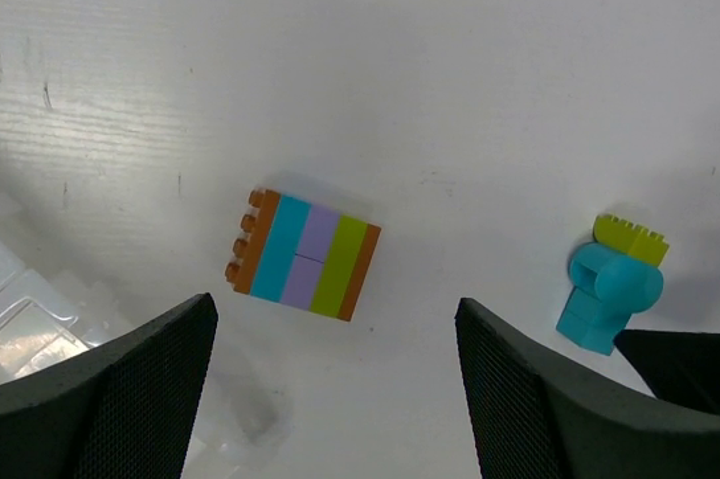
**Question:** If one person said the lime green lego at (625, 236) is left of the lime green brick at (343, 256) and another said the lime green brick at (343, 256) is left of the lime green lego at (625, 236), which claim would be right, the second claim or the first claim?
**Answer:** The second claim.

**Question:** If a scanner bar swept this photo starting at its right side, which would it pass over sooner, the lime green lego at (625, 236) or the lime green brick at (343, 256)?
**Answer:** The lime green lego.

